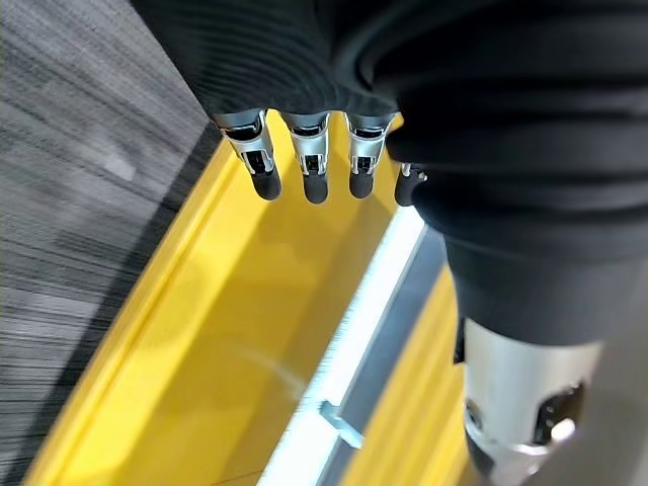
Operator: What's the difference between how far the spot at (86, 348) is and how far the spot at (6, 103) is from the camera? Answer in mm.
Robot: 121 millimeters more distance.
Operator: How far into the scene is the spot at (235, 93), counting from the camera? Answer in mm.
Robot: 90 millimeters from the camera.
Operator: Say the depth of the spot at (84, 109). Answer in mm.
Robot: The camera is 391 millimeters from the spot at (84, 109).
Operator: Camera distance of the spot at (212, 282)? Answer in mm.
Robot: Estimated at 403 millimeters.
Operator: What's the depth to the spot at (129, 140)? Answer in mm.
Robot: Roughly 434 millimeters.
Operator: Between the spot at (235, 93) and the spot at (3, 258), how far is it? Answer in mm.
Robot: roughly 459 millimeters
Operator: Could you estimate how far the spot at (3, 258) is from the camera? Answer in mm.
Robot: Somewhere near 372 millimeters.
